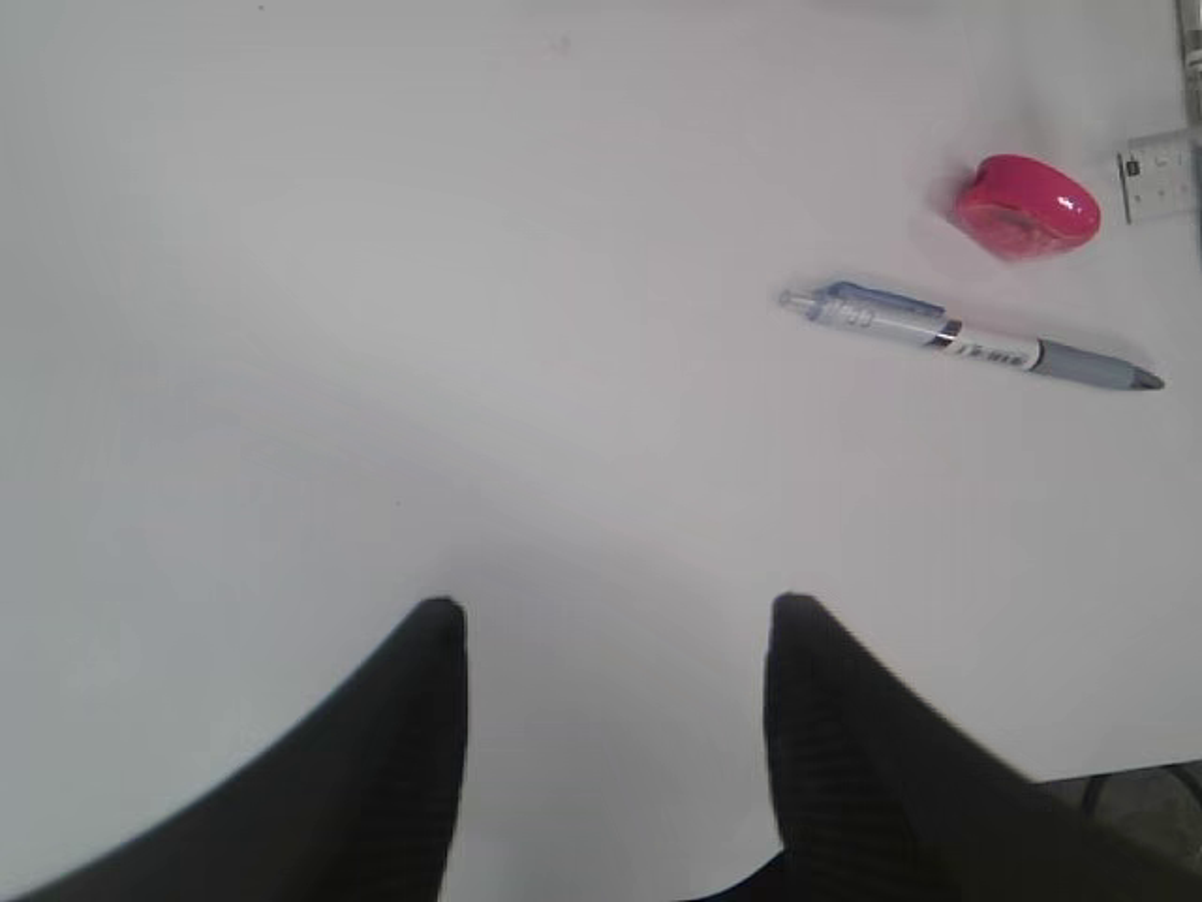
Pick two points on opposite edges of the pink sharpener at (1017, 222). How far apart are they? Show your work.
Actual size ≈ 3.8 cm
Endpoints: (997, 256), (1053, 166)
Apparent size = √((1053 - 997)² + (256 - 166)²) = 106 px
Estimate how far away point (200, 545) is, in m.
0.281
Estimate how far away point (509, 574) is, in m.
0.301
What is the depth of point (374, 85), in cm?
28.2
